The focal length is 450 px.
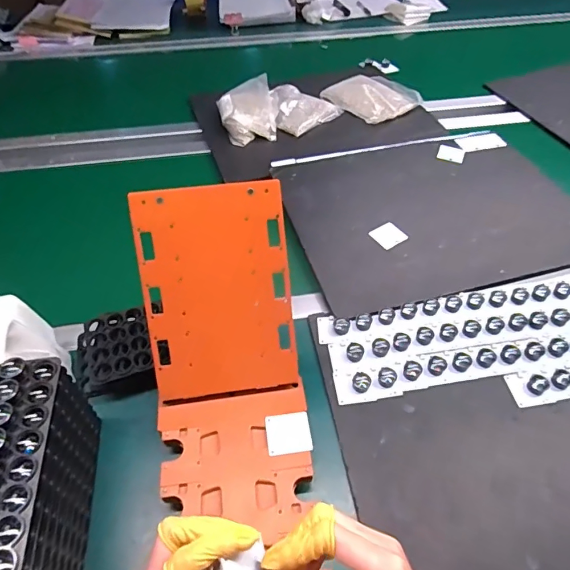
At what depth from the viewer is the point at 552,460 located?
509mm

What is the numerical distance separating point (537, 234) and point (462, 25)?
100.7cm

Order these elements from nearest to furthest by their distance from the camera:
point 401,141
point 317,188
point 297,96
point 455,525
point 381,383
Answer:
1. point 455,525
2. point 381,383
3. point 317,188
4. point 401,141
5. point 297,96

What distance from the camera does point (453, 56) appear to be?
146.2cm

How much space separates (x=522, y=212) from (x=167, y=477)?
669 mm

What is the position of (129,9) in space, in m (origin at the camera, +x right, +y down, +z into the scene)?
(-0.471, -0.833, 1.372)

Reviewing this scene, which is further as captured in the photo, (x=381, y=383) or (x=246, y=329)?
(x=381, y=383)

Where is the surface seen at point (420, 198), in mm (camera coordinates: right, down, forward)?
(237, -151, 794)

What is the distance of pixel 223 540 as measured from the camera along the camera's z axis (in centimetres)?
27.9

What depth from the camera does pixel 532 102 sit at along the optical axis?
102.3 centimetres

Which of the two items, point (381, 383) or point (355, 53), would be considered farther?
point (355, 53)

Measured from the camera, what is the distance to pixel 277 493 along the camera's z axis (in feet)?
1.522

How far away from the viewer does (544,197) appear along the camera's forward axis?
0.770 m

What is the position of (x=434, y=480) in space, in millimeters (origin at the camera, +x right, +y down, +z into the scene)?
(164, 215, 497)

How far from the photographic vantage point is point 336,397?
0.558 m

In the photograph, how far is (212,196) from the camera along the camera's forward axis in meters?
0.483

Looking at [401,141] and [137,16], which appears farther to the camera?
[137,16]

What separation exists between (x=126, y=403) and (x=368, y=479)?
30.2 centimetres

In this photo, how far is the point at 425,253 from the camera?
0.713 metres

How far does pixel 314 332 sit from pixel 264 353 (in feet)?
0.400

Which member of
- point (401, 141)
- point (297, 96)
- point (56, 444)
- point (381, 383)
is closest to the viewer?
point (56, 444)

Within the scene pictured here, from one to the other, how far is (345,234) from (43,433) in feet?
1.673

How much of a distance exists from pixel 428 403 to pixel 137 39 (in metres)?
1.285
